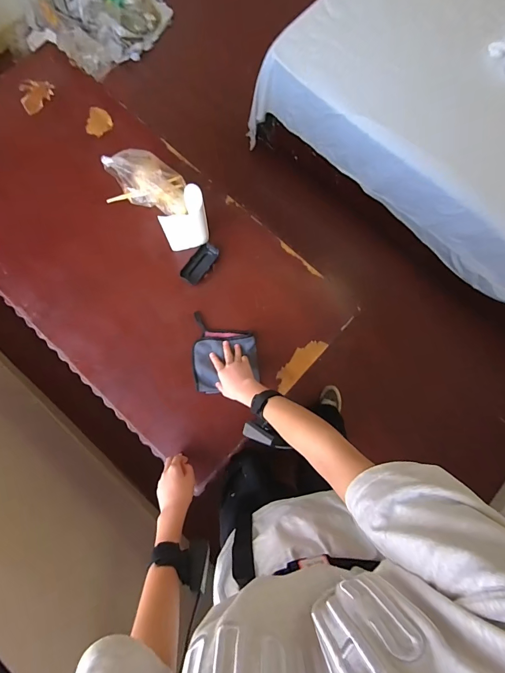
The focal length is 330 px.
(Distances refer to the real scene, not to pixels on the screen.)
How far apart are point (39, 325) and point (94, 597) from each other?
660mm

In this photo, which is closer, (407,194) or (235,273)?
(235,273)

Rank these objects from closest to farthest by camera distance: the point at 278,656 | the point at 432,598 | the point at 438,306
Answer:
the point at 432,598 < the point at 278,656 < the point at 438,306

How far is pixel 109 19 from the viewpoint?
1.710 meters

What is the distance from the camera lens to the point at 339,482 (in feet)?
1.320

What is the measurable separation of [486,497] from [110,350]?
74.23 inches

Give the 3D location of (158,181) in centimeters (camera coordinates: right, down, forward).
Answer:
(-22.2, -36.9, 79.0)

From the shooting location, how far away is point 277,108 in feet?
4.836

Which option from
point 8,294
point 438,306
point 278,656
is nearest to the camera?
point 278,656

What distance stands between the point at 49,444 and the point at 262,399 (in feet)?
3.285

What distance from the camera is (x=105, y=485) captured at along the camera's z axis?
1.177 metres

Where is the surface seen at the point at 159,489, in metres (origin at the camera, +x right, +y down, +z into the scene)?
(-0.178, 0.295, 0.639)

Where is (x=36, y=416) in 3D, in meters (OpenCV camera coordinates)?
(-0.821, 0.306, 1.263)

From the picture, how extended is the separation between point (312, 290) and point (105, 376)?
54.4 centimetres

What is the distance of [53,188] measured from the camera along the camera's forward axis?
86.0cm

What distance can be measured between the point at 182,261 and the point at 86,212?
267mm

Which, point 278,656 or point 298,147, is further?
point 298,147

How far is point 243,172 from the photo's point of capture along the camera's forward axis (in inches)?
69.45

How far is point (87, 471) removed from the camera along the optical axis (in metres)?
1.181

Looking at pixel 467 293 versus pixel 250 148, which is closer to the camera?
pixel 467 293

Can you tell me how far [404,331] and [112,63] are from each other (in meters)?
2.088

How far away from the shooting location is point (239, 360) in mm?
734

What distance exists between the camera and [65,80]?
0.932 m
